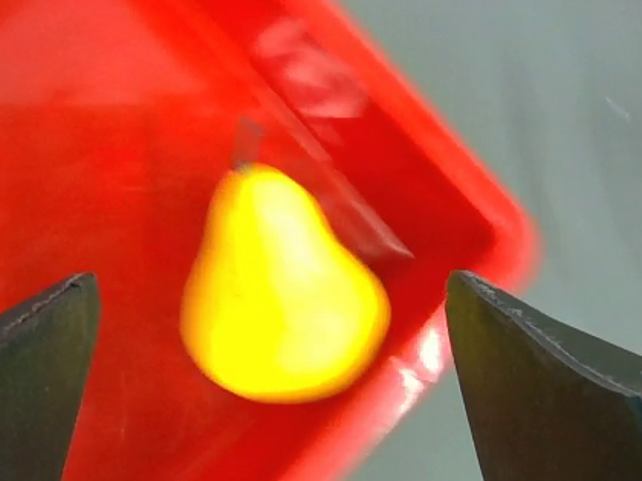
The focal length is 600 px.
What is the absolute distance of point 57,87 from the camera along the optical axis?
0.883 feet

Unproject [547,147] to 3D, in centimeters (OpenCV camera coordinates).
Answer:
(12.3, -5.1, 33.6)

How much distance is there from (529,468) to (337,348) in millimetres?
115

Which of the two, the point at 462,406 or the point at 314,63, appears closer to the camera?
the point at 314,63

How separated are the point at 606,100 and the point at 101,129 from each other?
277mm

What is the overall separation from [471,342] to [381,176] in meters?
0.142

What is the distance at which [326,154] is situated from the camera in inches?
11.50

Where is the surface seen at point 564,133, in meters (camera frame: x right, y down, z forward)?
(0.134, -0.060, 0.340)

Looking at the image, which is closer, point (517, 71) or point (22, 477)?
point (22, 477)

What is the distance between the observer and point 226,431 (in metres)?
0.269

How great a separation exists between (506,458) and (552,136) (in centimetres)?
25.9

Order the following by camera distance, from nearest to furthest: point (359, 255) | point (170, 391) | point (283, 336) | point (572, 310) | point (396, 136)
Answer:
1. point (283, 336)
2. point (396, 136)
3. point (170, 391)
4. point (359, 255)
5. point (572, 310)

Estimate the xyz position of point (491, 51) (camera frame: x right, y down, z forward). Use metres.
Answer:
(0.094, -0.105, 0.334)

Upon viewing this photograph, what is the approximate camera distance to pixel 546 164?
0.334 m

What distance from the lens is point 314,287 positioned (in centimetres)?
21.6

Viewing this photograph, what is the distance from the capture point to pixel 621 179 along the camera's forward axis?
0.345 meters

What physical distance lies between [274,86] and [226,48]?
3.2 centimetres

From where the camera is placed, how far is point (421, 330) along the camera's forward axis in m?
0.224

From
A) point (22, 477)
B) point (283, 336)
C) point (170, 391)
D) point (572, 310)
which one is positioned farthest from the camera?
point (572, 310)

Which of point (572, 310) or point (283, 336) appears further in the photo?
point (572, 310)

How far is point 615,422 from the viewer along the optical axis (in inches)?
3.15

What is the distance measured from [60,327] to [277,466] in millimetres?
119

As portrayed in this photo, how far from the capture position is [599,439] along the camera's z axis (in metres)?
0.084
